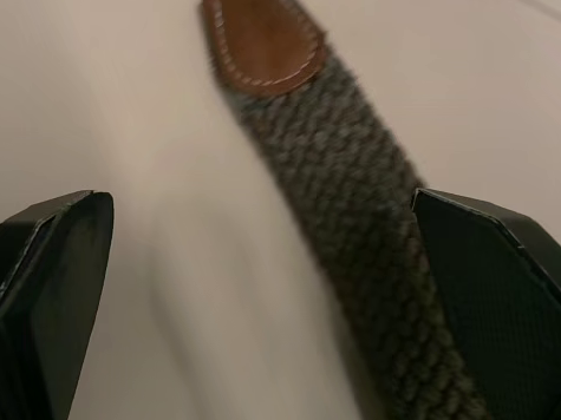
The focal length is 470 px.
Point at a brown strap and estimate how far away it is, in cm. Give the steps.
Pixel: (268, 45)
Endpoints: (215, 54), (313, 23)
Span in pixels = √((313 − 215)² + (54 − 23)²) = 103 px
Physical span ≈ 2.9 cm
Distance = focal length × physical span ÷ span in pixels = 470 × 2.9 ÷ 103 = 13.2 cm
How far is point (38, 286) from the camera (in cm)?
6.2
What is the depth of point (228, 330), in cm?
11.2
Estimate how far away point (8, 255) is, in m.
0.064
